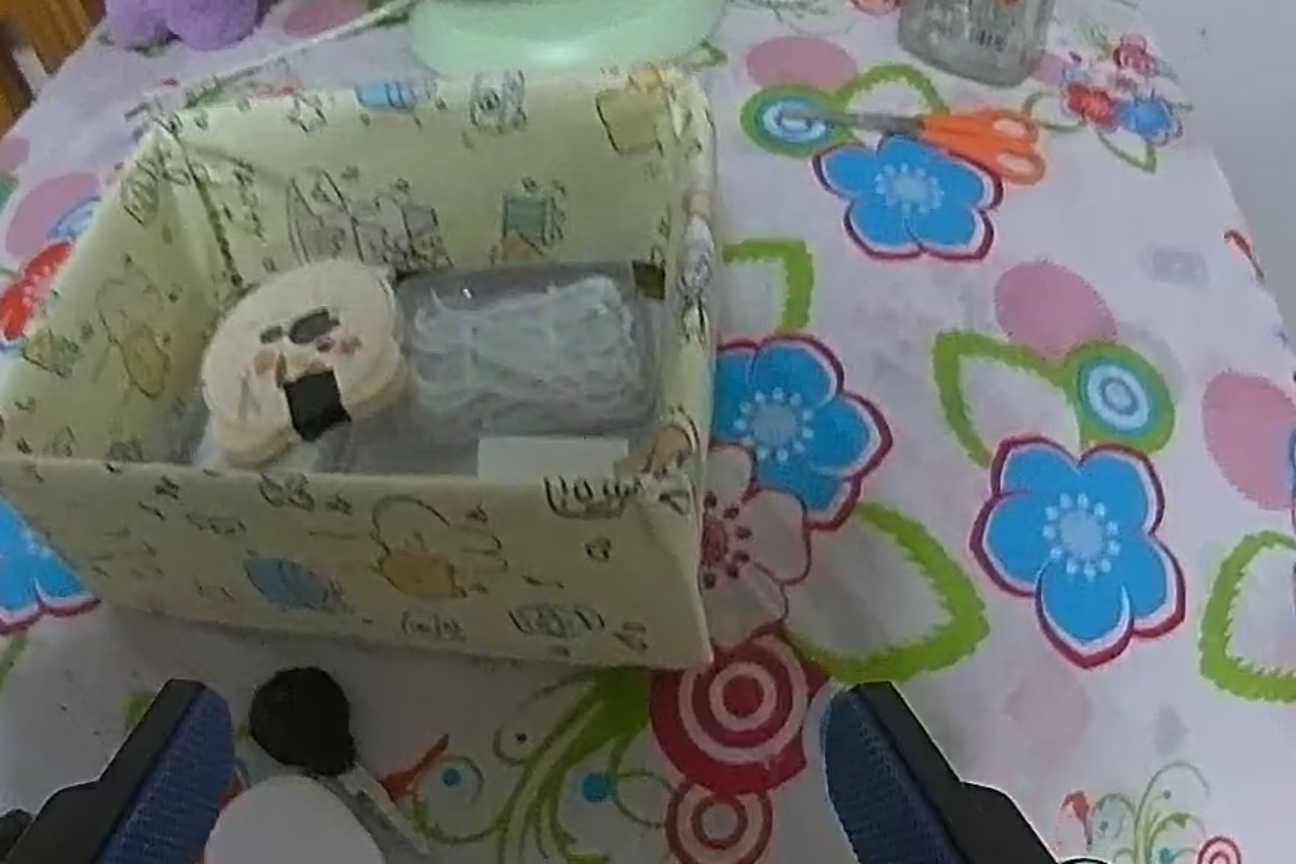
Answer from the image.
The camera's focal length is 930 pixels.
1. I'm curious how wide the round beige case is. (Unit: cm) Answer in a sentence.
The round beige case is roughly 7.3 cm across.
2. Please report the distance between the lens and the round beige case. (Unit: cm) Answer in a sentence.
Relative to the camera, the round beige case sits at a depth of 29.6 cm.
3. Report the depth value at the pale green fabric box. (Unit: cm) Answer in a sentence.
The depth at the pale green fabric box is 30.4 cm.
